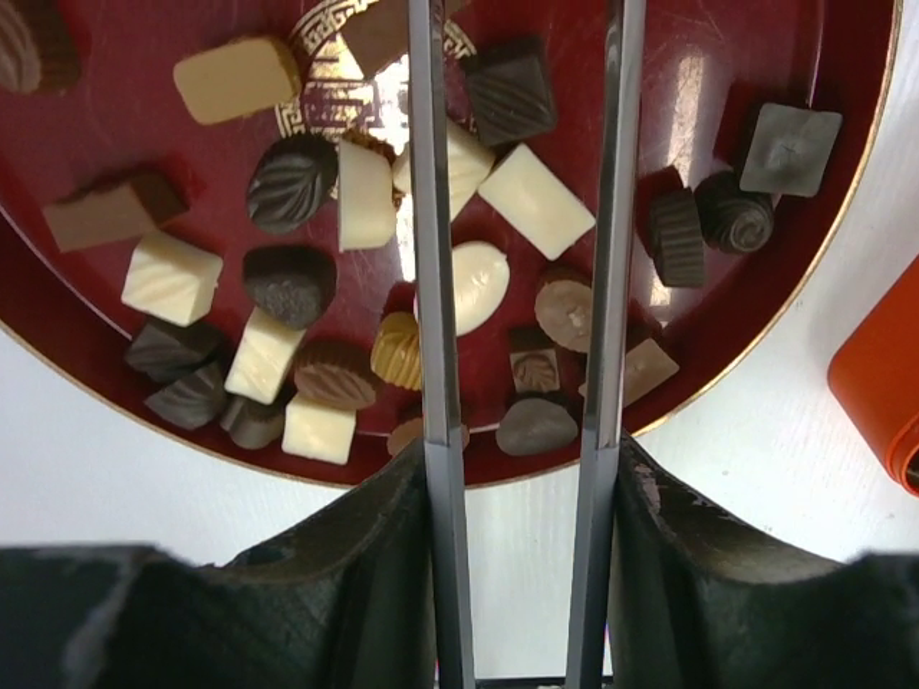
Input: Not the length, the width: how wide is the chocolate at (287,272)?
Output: Approx. 30 millimetres.
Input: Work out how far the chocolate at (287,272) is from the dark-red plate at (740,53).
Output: Approx. 164 millimetres.
